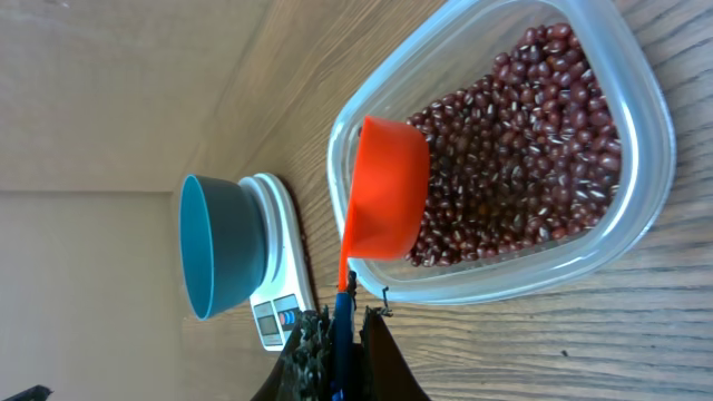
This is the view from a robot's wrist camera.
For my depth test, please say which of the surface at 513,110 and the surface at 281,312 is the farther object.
The surface at 281,312
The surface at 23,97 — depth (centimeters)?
57 centimetres
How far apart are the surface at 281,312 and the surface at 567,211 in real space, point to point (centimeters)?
35 centimetres
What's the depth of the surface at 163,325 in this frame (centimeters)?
106 centimetres
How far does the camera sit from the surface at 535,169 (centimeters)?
17 centimetres
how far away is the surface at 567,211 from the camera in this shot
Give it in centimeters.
16 centimetres
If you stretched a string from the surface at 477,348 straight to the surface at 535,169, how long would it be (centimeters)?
13 centimetres
